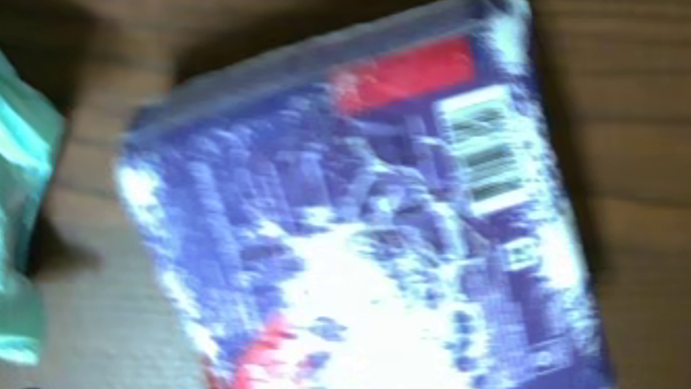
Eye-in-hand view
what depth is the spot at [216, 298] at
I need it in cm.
18.7 centimetres
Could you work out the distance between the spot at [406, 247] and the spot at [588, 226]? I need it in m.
0.093 metres
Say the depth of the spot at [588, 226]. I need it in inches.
9.5 inches
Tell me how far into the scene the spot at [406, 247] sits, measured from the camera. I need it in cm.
18.3 centimetres
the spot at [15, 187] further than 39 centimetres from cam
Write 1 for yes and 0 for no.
0
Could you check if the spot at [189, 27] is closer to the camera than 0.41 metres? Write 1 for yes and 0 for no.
1
